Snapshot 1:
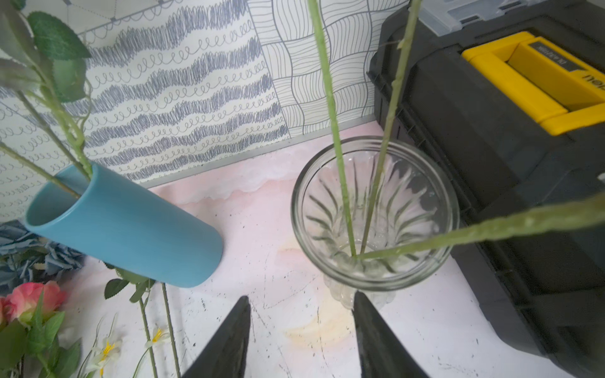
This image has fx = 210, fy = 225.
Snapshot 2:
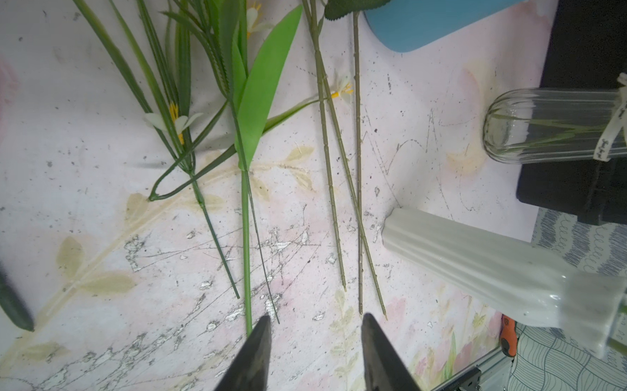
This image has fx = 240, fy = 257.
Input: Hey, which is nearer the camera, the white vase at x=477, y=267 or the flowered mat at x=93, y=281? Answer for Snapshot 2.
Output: flowered mat
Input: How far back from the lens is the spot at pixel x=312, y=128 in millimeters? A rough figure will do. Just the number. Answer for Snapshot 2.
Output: 217
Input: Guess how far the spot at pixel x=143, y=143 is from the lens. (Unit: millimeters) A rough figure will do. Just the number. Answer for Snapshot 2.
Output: 159
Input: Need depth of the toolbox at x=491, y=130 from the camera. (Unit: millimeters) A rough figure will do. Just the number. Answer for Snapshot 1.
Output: 185
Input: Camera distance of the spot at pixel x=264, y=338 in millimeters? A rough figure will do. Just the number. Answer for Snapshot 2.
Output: 82
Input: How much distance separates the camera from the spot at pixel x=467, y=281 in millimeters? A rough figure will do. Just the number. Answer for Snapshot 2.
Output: 203
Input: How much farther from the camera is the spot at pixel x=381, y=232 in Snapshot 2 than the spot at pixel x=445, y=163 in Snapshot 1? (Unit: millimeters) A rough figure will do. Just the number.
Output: 49
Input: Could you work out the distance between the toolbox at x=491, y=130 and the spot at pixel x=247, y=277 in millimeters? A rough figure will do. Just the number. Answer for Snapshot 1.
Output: 347
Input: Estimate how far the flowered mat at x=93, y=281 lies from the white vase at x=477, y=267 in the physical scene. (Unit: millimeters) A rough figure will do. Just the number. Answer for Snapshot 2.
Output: 284
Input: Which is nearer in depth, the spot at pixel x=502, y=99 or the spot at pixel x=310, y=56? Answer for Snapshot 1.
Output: spot at pixel x=502, y=99
